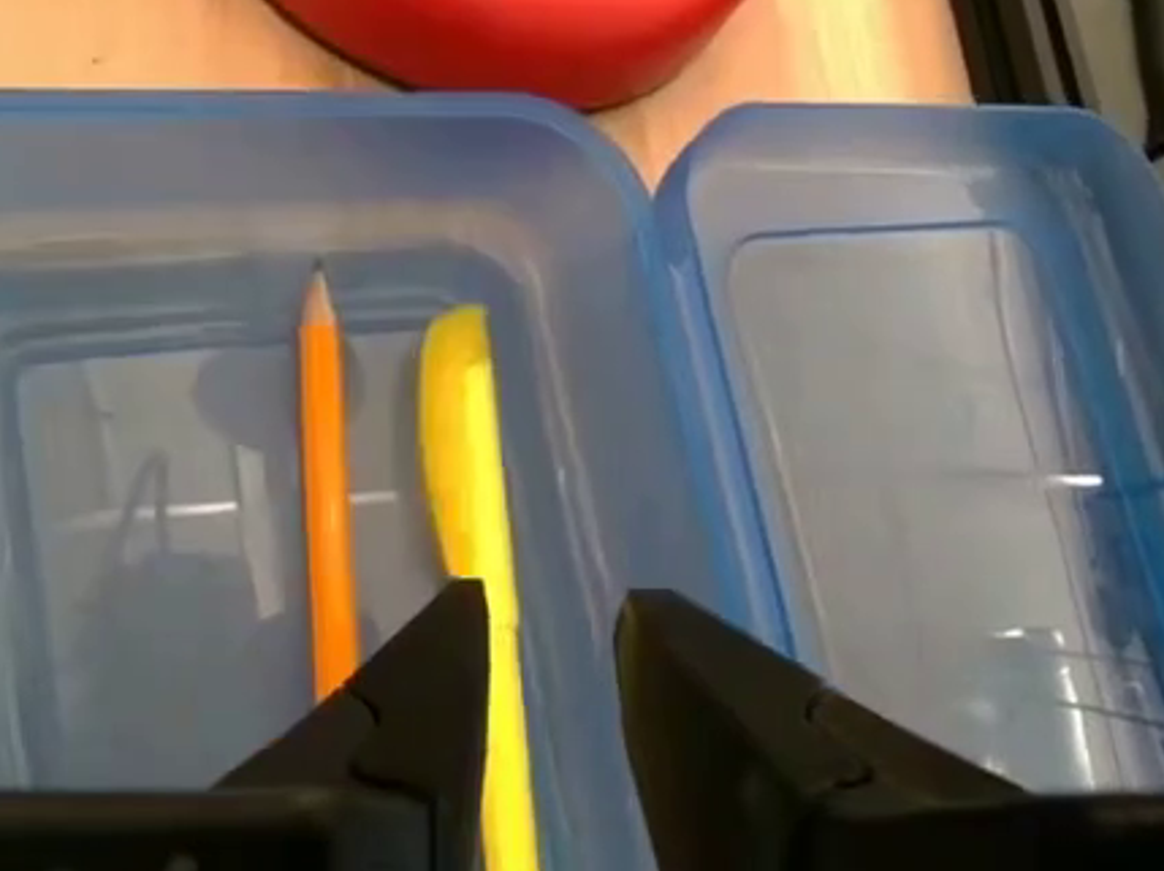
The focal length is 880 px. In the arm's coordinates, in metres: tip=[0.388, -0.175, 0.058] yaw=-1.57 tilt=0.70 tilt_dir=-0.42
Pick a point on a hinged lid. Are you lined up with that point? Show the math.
Hinged lid: pixel (951, 457)
Where the gripper would land, going straight down: (416, 640)
Error right in the picture ≈ 0.132 m
Error up in the picture ≈ 0.046 m
Picture right, in the arm's axes = (cos(yaw), sin(yaw)) = (cos(-1.57), sin(-1.57)) = (0.001, -1.000)
Picture up, in the arm's axes = (-sin(yaw), cos(yaw)) = (1.000, 0.001)
Move = error right × picture right + error up × picture up = 0.132 × (0.001, -1.000) + 0.046 × (1.000, 0.001) = (0.046, -0.132) m
Target = tip + move = (0.388, -0.175) + (0.046, -0.132) = (0.434, -0.307) m
Distance to move = √(0.046² + (-0.132)²) = 0.140 m
Lined up (within 0.02 m)? 0.140 ≥ 0.02, so no
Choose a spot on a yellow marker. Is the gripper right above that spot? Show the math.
Yellow marker: pixel (473, 511)
Where the gripper would land, going straight down: (416, 640)
Error right in the picture ≈ 0.008 m
Error up in the picture ≈ 0.023 m
Picture right, in the arm's axes = (cos(yaw), sin(yaw)) = (cos(-1.57), sin(-1.57)) = (0.001, -1.000)
Picture up, in the arm's axes = (-sin(yaw), cos(yaw)) = (1.000, 0.001)
Move = error right × picture right + error up × picture up = 0.008 × (0.001, -1.000) + 0.023 × (1.000, 0.001) = (0.023, -0.008) m
Target = tip + move = (0.388, -0.175) + (0.023, -0.008) = (0.411, -0.183) m
Distance to move = √(0.023² + (-0.008)²) = 0.024 m
Lined up (within 0.02 m)? 0.024 ≥ 0.02, so no
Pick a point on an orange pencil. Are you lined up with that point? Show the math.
Orange pencil: pixel (324, 484)
Where the gripper would land, going straight down: (416, 640)
Error right in the picture ≈ -0.020 m
Error up in the picture ≈ 0.027 m
Picture right, in the arm's axes = (cos(yaw), sin(yaw)) = (cos(-1.57), sin(-1.57)) = (0.001, -1.000)
Picture up, in the arm's axes = (-sin(yaw), cos(yaw)) = (1.000, 0.001)
Move = error right × picture right + error up × picture up = -0.020 × (0.001, -1.000) + 0.027 × (1.000, 0.001) = (0.027, 0.020) m
Target = tip + move = (0.388, -0.175) + (0.027, 0.020) = (0.415, -0.155) m
Distance to move = √(0.027² + 0.020²) = 0.034 m
Lined up (within 0.02 m)? 0.034 ≥ 0.02, so no
